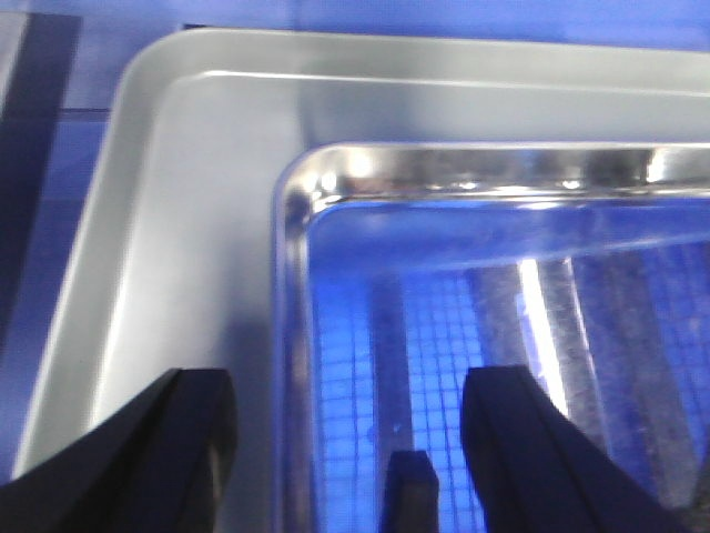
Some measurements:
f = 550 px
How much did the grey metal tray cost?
The photo can't show what the tray cost.
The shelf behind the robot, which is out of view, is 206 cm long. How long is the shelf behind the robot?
The shelf behind the robot is 206 cm long.
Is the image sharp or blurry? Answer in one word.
Blurry
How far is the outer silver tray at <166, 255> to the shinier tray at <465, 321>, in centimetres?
Approximately 10.9 cm.
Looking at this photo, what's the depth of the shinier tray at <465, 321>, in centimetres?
Approximately 20.1 cm.
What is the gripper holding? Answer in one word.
Nothing
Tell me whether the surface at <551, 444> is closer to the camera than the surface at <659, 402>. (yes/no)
Yes.
